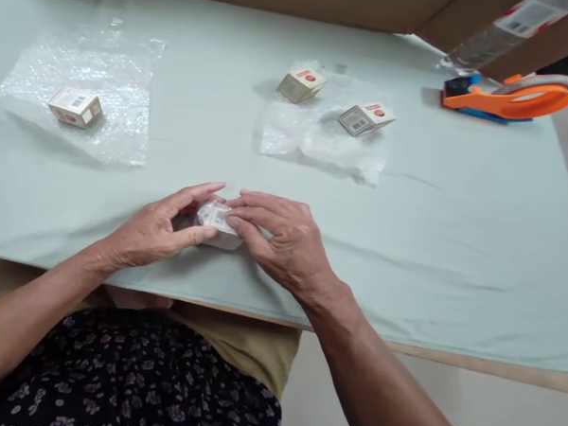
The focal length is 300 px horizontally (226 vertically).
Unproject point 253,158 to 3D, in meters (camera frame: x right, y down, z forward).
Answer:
(-0.041, -0.100, 0.420)

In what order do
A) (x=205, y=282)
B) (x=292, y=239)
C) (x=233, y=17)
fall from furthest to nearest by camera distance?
(x=233, y=17) → (x=205, y=282) → (x=292, y=239)

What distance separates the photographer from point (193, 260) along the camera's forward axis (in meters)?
0.341

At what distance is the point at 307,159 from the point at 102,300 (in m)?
0.426

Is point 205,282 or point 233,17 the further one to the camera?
point 233,17

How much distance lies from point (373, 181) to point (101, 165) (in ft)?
1.226

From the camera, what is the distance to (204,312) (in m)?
0.463

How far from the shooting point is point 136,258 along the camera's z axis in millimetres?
261

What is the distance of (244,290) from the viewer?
1.187 ft

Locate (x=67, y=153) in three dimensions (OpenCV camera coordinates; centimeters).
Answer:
(-26.1, -9.4, 30.1)

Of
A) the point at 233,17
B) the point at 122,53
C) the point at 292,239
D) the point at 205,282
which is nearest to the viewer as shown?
the point at 292,239

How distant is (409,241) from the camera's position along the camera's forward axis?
0.485 metres

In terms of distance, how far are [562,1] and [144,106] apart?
0.605 meters

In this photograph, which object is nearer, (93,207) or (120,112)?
(93,207)

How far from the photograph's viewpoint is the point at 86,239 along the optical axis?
293mm

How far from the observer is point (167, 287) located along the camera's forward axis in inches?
12.77

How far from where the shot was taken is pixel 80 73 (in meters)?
0.338

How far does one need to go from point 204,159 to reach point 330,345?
0.949ft

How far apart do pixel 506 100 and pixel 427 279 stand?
0.420 metres

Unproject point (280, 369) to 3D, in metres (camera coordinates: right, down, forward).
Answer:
(-0.013, 0.259, 0.439)

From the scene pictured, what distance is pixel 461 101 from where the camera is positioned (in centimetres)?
60.9

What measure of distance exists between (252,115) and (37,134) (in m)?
0.308
